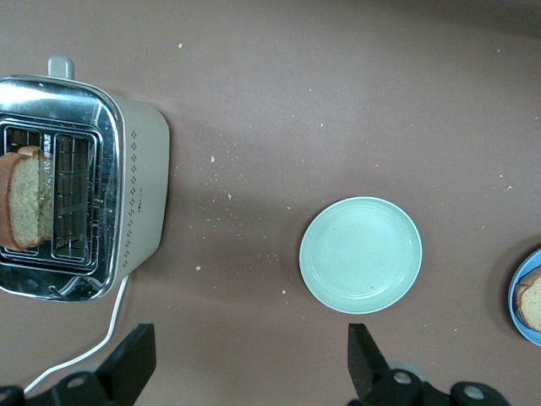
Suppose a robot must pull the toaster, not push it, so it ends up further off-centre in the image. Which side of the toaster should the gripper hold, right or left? Left
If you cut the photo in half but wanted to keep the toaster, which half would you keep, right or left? Left
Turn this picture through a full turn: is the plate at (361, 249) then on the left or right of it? Right
